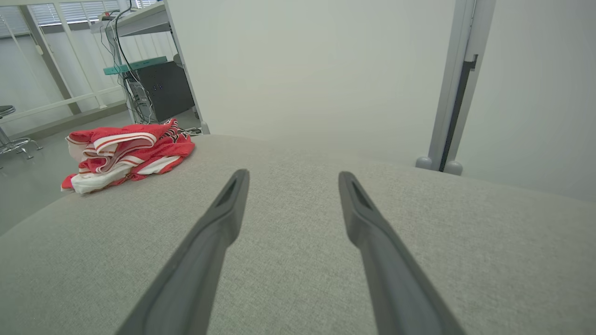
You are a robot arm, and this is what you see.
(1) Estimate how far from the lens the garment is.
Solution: approx. 39.6cm
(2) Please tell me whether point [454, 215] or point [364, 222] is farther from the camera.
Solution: point [454, 215]
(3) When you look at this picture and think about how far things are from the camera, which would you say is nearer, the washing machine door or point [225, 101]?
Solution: I can't see the washing machine door here.
